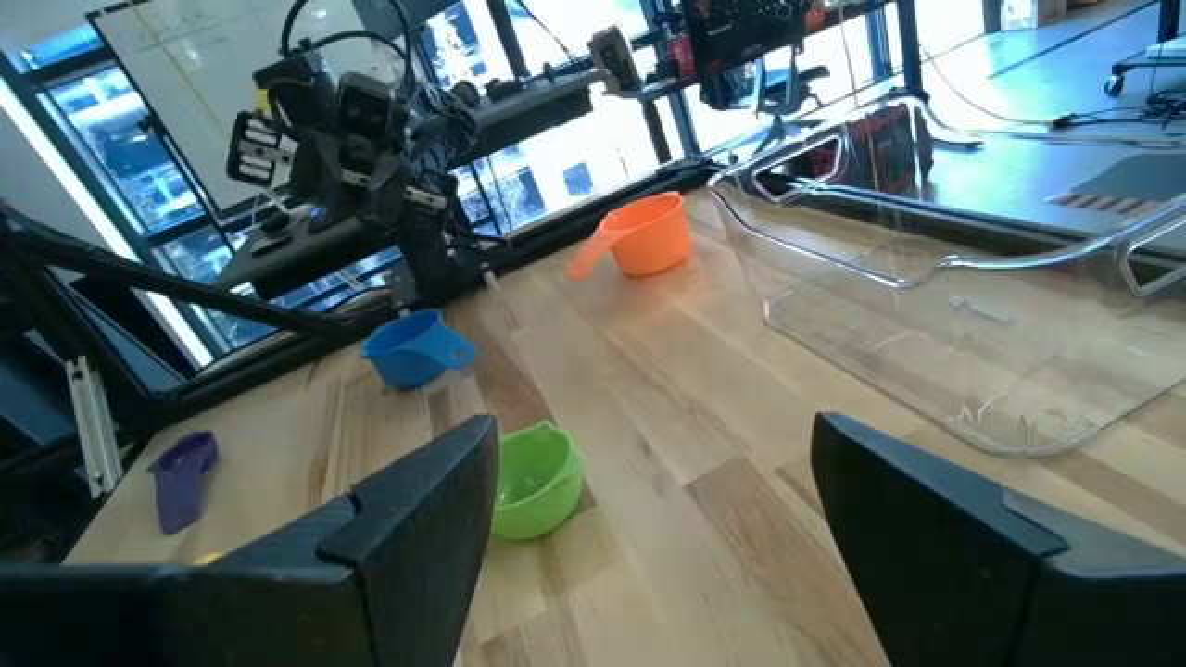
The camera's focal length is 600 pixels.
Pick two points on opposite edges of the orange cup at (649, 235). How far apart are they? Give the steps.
Real span ≈ 12.1 cm
Edges: (579, 253), (689, 225)
Apparent span = √((689 - 579)² + (253 - 225)²) = 114 px
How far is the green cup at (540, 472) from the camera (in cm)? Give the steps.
Real span ≈ 6.8 cm
Edges: (534, 536), (545, 422)
Apparent span = √((545 - 534)² + (536 - 422)²) = 115 px
Distance from the camera = focal length × real span / apparent span = 600 × 6.8 / 115 = 35.5 cm
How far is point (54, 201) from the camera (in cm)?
274.5
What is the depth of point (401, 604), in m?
0.067
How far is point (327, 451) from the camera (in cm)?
50.0
